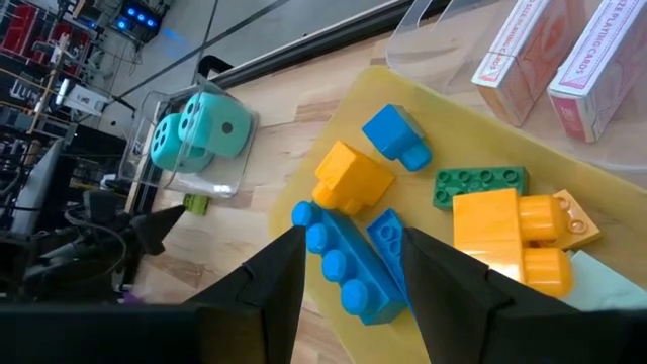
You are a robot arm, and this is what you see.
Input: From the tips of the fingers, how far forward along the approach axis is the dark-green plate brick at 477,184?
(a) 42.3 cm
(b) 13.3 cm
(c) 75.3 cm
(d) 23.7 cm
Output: b
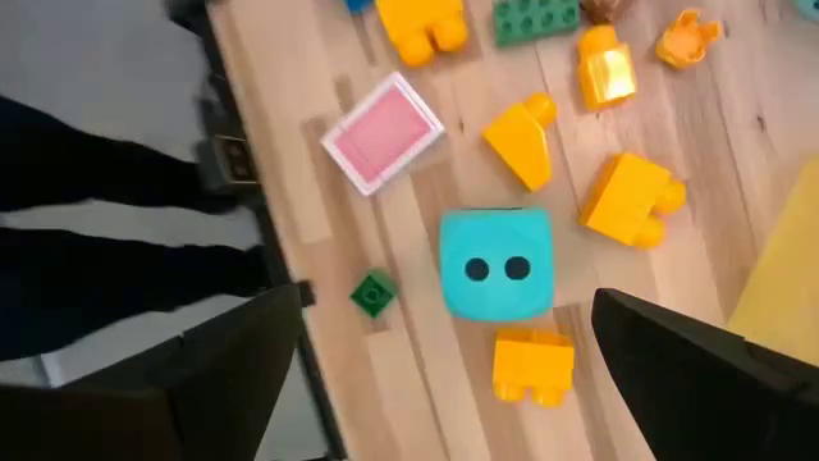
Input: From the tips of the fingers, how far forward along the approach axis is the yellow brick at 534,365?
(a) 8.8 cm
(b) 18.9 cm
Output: b
